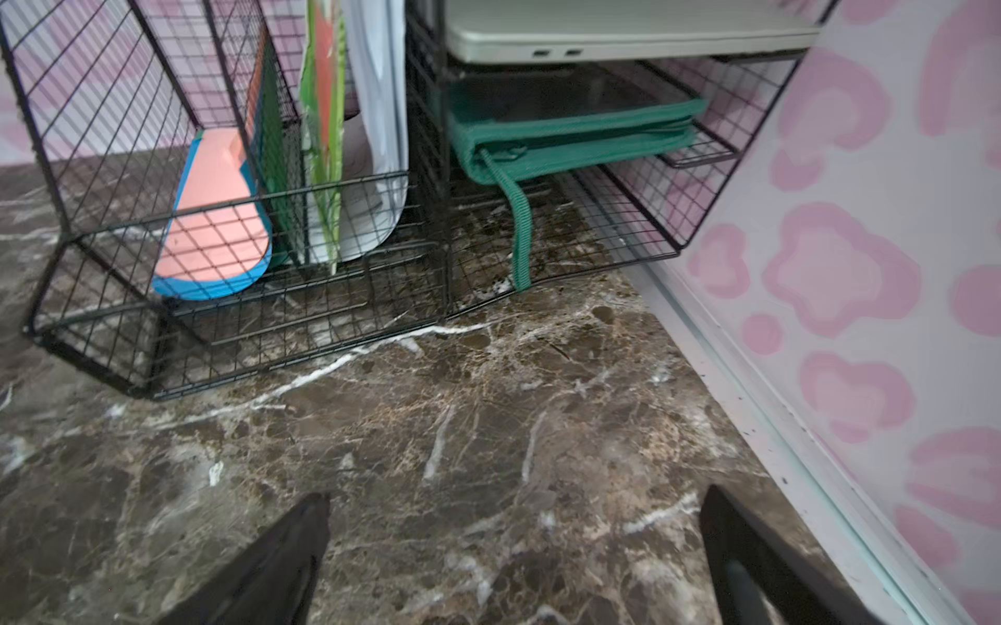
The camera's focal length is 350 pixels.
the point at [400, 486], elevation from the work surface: 0.0 centimeters
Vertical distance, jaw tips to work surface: 10.1 centimeters
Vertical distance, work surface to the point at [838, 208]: 7.9 centimeters
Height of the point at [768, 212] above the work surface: 5.1 centimeters
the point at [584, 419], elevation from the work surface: 0.0 centimeters
